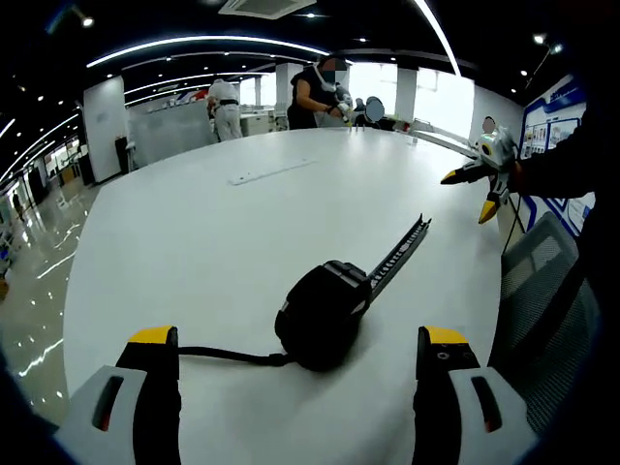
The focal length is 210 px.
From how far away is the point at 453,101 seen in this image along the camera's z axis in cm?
317.3

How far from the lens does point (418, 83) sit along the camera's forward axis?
3579 mm

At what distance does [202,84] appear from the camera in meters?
4.561

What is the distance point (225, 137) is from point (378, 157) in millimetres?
2331

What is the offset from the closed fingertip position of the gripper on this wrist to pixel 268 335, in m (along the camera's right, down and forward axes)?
(-0.041, 0.041, 0.072)

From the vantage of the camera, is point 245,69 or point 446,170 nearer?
point 446,170

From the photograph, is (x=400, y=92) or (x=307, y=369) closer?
(x=307, y=369)

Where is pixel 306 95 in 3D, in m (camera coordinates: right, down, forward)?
(0.006, -1.075, 1.297)

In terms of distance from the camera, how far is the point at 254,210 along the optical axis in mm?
383

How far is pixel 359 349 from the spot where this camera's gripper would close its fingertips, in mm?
96

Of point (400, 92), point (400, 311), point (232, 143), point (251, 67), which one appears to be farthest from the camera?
point (251, 67)

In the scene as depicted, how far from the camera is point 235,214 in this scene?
1.217ft

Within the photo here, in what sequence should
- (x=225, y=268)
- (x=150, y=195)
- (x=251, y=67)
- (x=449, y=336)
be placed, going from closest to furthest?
(x=449, y=336) → (x=225, y=268) → (x=150, y=195) → (x=251, y=67)

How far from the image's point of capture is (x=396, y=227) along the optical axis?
1.167 feet

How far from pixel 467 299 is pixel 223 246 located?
378 mm

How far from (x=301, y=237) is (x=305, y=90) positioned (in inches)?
58.33

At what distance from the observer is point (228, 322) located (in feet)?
0.642

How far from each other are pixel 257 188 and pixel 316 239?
0.232m

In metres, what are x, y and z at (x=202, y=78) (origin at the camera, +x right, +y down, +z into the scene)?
(-3.145, -4.820, 4.286)

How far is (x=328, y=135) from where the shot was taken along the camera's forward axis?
1157mm

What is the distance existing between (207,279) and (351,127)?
1556 millimetres

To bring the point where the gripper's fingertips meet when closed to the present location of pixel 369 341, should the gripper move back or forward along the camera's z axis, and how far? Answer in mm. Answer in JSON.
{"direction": "forward", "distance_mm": 70}

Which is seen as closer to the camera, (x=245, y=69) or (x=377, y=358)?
(x=377, y=358)

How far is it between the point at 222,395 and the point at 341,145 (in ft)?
3.247

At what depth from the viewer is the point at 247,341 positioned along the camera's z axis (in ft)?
0.591

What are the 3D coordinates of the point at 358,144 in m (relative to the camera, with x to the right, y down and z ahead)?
(0.273, -0.472, 0.957)

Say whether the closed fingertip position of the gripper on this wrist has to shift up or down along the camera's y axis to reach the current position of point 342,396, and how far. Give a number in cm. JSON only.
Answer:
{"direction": "down", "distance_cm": 8.2}
